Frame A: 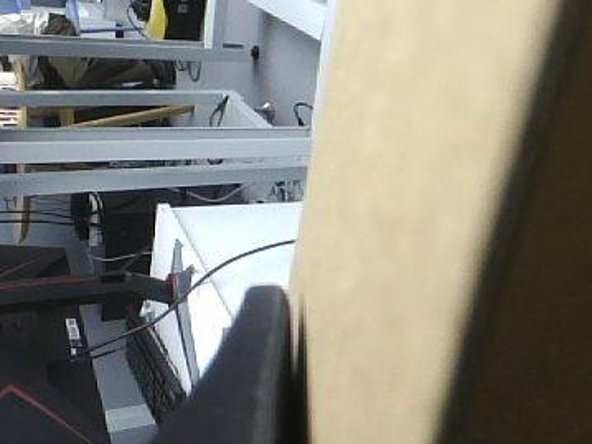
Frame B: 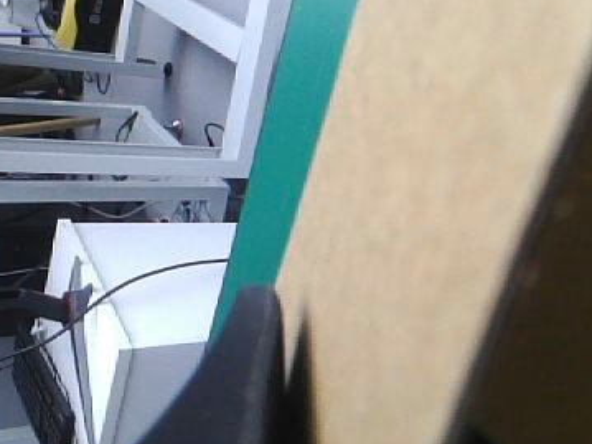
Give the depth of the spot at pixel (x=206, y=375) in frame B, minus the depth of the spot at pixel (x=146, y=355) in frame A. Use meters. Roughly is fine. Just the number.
-1.8
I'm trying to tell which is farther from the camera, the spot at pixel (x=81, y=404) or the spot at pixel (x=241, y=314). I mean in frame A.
spot at pixel (x=81, y=404)
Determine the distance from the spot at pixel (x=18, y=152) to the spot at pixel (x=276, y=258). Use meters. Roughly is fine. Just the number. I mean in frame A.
0.6
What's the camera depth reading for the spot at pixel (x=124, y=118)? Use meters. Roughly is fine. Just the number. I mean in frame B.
2.8
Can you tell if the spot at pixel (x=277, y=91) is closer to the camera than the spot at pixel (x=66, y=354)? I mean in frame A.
no
